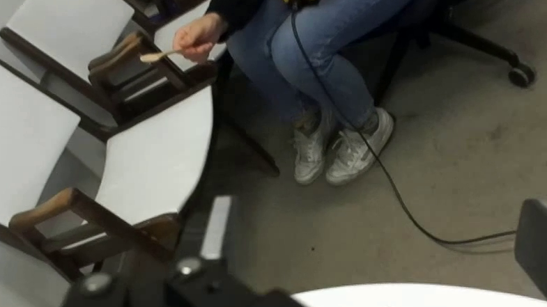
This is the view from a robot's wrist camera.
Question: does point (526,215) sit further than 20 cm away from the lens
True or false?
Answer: False

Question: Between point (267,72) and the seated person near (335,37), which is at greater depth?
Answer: Point (267,72)

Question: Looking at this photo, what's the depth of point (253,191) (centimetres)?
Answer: 181 cm

